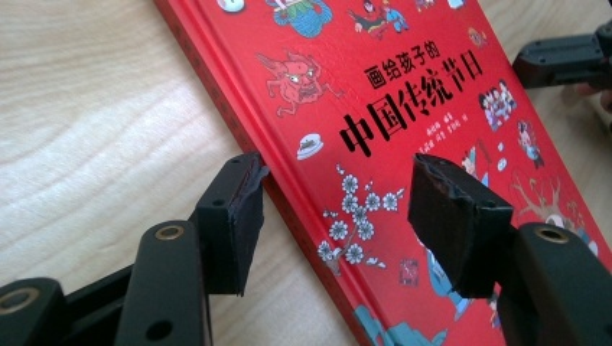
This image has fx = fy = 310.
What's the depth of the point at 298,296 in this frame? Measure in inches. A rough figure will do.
~4 inches.
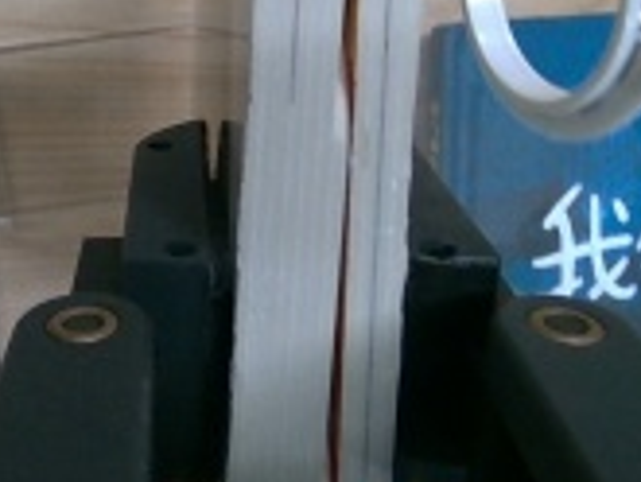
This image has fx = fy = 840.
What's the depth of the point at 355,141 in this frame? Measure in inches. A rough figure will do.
~3 inches.
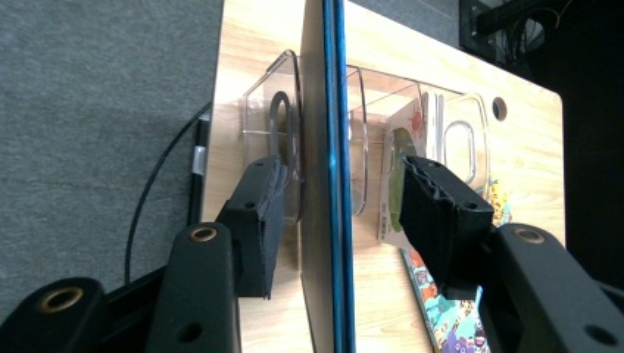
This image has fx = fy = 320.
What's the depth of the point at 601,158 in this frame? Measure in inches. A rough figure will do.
~47 inches.
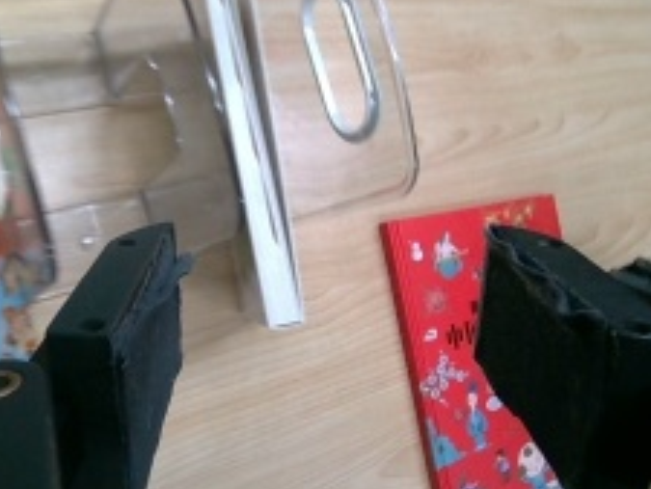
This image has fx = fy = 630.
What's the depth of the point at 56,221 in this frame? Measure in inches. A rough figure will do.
~13 inches.
